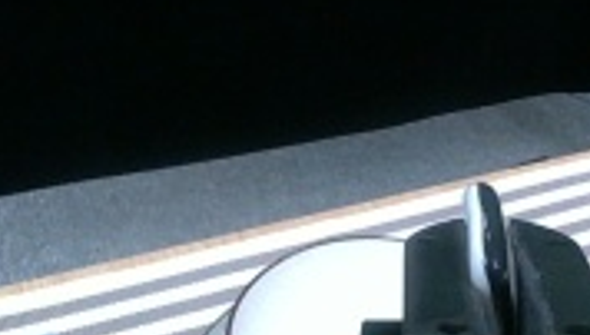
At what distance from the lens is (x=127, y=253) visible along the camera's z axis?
4.658ft

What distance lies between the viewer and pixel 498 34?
1.42 meters

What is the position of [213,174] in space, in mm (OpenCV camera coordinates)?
(-170, 18, 1633)

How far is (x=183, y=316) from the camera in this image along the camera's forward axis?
39.5 centimetres

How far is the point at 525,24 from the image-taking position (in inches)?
55.86

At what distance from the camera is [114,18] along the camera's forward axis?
122.8 centimetres

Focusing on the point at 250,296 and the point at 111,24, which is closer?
the point at 250,296

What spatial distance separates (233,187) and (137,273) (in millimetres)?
1156

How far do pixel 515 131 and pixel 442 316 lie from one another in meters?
1.72

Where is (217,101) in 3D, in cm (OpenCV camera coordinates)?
(-13.3, -11.5, 135.1)

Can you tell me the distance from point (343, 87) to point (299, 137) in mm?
130

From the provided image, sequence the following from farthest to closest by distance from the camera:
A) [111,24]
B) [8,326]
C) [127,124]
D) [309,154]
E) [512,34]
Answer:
1. [309,154]
2. [512,34]
3. [127,124]
4. [111,24]
5. [8,326]

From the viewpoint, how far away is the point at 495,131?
1725mm

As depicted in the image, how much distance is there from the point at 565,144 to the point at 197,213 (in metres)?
0.85

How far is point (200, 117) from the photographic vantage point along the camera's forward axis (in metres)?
1.36

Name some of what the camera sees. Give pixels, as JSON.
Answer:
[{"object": "thin white spoon", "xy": [485, 240]}]

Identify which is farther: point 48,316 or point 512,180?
point 512,180

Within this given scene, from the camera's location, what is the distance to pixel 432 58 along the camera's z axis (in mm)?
1408
